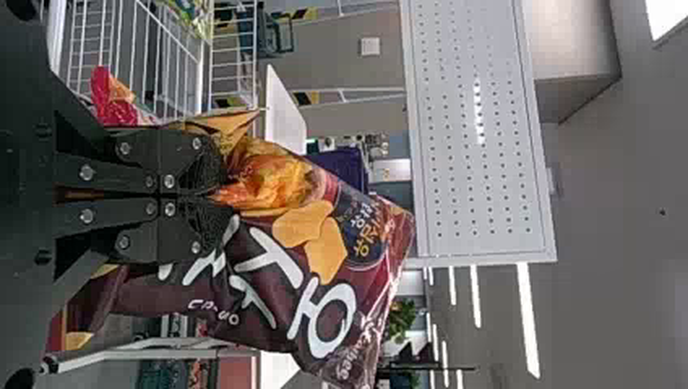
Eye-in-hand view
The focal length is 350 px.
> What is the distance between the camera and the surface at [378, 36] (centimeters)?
Maybe 240 cm.
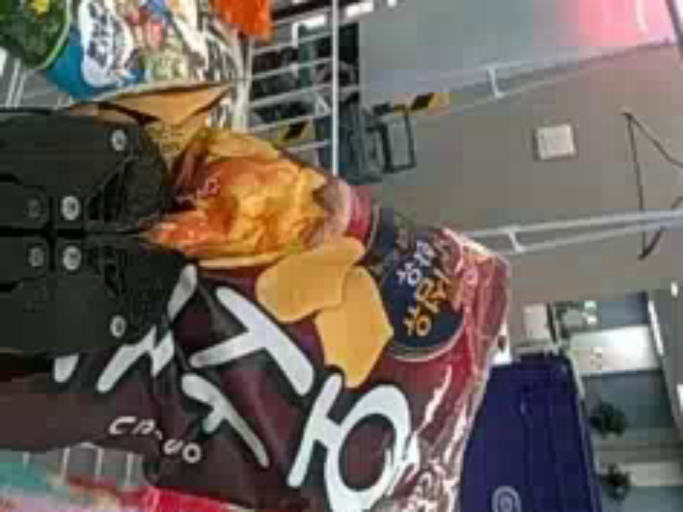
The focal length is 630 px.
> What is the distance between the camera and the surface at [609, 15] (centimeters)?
Maybe 221 cm.
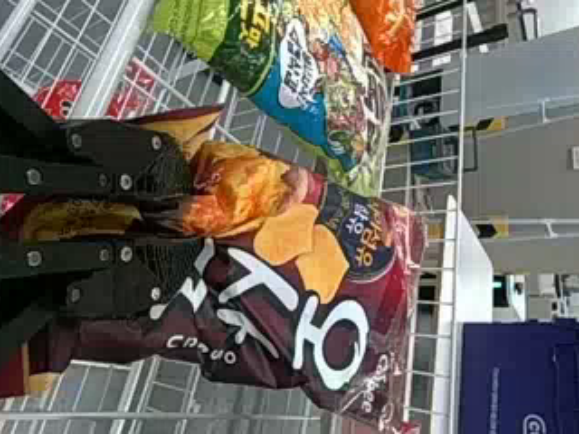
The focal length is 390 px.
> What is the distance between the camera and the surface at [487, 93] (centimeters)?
Maybe 220 cm.
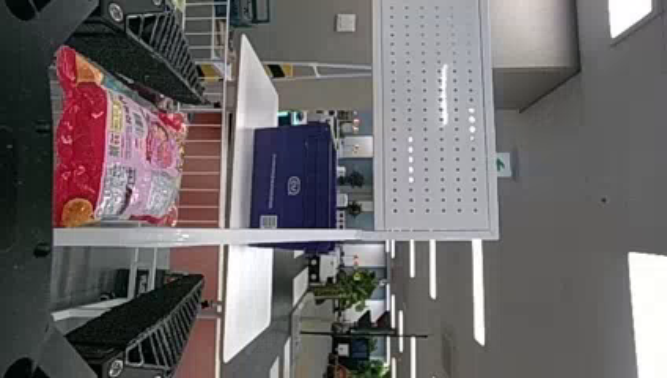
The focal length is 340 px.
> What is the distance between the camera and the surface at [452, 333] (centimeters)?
Maybe 483 cm.
